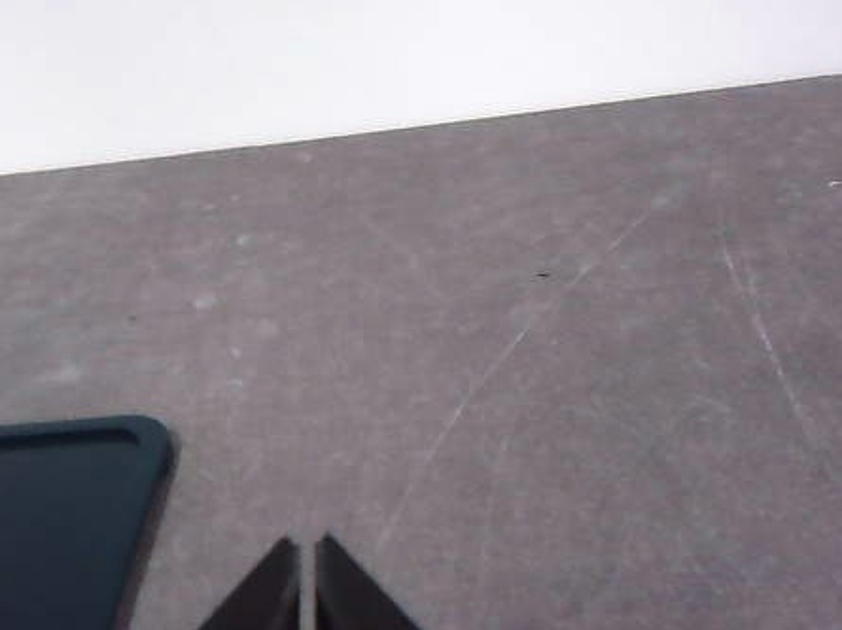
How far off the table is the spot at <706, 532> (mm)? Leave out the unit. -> 0
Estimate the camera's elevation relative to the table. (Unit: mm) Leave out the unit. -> 216
